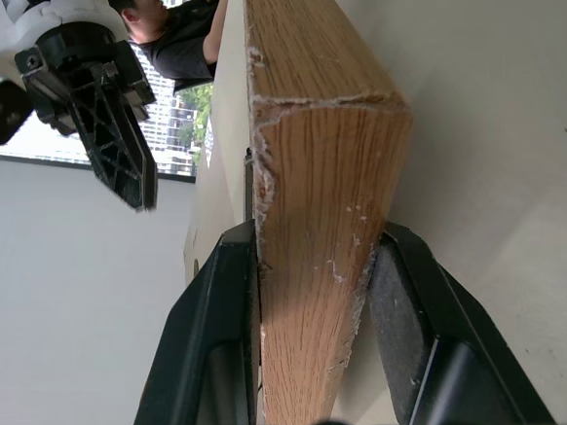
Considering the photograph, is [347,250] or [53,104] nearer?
[347,250]

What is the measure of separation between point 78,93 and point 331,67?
0.167 m

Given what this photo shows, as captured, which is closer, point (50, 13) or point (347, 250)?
point (347, 250)

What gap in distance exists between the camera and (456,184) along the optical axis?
0.306ft

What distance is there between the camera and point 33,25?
0.194m

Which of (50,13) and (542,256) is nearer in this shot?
(542,256)

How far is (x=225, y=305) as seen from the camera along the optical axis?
6.7cm

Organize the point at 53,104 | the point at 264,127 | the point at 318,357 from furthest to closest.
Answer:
the point at 53,104 > the point at 318,357 > the point at 264,127

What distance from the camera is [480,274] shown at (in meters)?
0.084

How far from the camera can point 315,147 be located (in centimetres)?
7.0

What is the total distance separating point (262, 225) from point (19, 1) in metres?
0.214

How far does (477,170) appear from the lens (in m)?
0.089

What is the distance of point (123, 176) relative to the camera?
7.73 inches

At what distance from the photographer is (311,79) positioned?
7.3 centimetres

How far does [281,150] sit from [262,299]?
0.038 metres

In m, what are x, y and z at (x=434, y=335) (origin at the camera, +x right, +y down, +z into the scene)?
(0.025, 0.020, 0.064)

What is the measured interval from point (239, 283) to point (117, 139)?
0.506 ft

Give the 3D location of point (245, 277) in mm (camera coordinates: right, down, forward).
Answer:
(-7, 13, 74)

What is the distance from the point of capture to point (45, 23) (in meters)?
0.195

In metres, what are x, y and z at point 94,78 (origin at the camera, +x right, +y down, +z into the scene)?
(-0.098, -0.070, 0.196)

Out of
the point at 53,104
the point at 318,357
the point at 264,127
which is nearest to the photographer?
the point at 264,127

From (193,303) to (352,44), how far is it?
6.6 cm

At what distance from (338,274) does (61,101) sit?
183 millimetres
